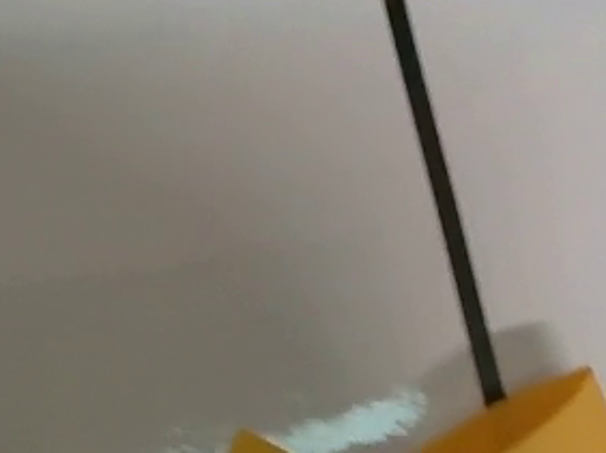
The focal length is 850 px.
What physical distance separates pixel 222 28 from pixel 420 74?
1.16 inches

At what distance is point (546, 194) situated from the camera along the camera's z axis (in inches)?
5.02

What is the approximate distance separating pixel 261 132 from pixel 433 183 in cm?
2.6

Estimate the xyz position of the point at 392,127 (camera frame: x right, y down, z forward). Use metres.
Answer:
(0.013, -0.014, 0.118)

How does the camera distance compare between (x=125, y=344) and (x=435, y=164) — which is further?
(x=435, y=164)

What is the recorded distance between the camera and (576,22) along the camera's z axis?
137 millimetres

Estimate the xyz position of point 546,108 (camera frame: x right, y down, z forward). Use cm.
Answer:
(3.8, -1.8, 13.1)

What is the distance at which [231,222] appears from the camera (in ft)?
0.349

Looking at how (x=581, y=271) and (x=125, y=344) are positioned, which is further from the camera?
(x=581, y=271)

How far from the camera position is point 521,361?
0.120 metres

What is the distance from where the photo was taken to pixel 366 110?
117 millimetres

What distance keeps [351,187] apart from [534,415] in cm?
4.1

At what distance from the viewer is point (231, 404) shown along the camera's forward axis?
0.335 ft

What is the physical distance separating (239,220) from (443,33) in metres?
0.044

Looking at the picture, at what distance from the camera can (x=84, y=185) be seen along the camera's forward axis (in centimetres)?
10.0

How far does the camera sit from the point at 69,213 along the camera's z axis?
99mm

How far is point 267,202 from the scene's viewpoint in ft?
0.356

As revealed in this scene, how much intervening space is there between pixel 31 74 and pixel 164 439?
44mm

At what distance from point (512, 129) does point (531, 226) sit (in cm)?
1.5

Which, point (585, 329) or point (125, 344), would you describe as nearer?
point (125, 344)

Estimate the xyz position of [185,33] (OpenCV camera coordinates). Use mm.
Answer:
(-14, -24, 108)
